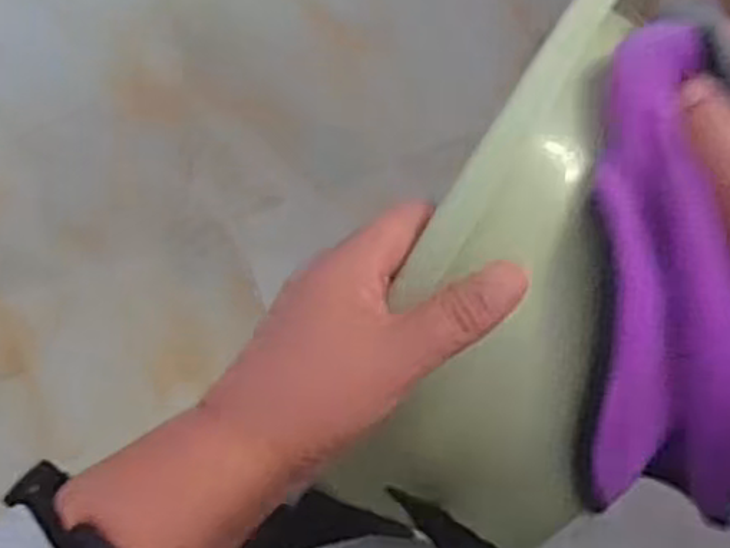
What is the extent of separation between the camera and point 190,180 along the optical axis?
4.347 feet

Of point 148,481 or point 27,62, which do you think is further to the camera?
point 27,62

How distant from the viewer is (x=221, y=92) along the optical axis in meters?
1.31

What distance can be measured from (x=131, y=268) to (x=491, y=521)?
100.9cm

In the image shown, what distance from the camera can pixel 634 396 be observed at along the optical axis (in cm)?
36.8

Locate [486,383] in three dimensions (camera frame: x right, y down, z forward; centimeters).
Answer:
(5.0, 4.5, 38.9)

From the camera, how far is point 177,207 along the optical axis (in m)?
1.33

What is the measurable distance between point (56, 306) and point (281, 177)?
0.38 metres

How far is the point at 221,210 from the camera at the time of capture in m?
1.32

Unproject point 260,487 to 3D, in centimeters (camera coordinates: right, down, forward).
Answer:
(-3.6, 7.3, 32.1)

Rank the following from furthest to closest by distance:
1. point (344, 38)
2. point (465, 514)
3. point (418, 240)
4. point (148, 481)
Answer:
point (344, 38)
point (465, 514)
point (418, 240)
point (148, 481)

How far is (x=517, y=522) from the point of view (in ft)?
1.36

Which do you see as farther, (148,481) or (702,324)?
(702,324)

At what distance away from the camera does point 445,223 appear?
14.12 inches

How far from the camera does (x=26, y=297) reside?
52.88 inches

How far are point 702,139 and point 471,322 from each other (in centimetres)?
11.4

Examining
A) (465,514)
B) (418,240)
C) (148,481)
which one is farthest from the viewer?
(465,514)

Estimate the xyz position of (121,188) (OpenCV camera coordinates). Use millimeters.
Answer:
(-348, -122, 1335)

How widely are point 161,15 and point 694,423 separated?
111.2 cm

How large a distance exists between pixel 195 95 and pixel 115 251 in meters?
0.25

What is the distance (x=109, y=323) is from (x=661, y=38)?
1104mm

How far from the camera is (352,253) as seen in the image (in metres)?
0.35
